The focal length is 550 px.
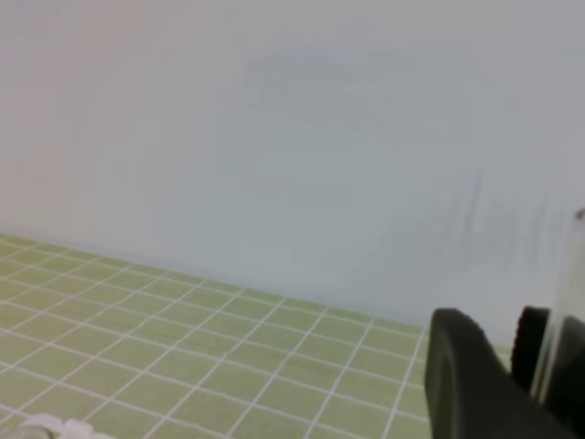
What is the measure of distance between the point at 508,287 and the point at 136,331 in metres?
0.338

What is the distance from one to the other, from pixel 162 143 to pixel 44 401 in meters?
0.295

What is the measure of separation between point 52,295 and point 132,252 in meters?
0.118

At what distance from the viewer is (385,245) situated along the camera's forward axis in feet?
1.760

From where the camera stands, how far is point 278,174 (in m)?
0.555

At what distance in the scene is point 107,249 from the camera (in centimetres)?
67.4

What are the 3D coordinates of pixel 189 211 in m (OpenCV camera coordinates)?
(-0.103, -0.026, 0.612)

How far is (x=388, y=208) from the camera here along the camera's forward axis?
0.524 m

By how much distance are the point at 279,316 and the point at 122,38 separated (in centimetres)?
32.5

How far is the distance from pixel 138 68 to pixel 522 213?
0.398 m

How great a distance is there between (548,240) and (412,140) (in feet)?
0.470

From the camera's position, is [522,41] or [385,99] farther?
[385,99]

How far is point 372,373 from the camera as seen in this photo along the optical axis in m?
0.460

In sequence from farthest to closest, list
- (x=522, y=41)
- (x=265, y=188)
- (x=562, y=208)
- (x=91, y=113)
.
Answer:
(x=91, y=113) > (x=265, y=188) > (x=562, y=208) > (x=522, y=41)

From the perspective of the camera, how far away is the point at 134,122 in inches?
23.64

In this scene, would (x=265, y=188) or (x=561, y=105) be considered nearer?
(x=561, y=105)

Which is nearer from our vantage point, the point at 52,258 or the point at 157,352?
the point at 157,352

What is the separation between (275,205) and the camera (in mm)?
568

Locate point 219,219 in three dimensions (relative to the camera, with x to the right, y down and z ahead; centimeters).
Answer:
(-6.8, -1.6, 60.0)

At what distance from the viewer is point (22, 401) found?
1.312 ft

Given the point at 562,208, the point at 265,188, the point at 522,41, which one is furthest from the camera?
the point at 265,188

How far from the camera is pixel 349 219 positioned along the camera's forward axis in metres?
0.542

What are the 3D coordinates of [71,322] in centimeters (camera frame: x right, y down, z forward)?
(-19.3, 8.0, 51.2)
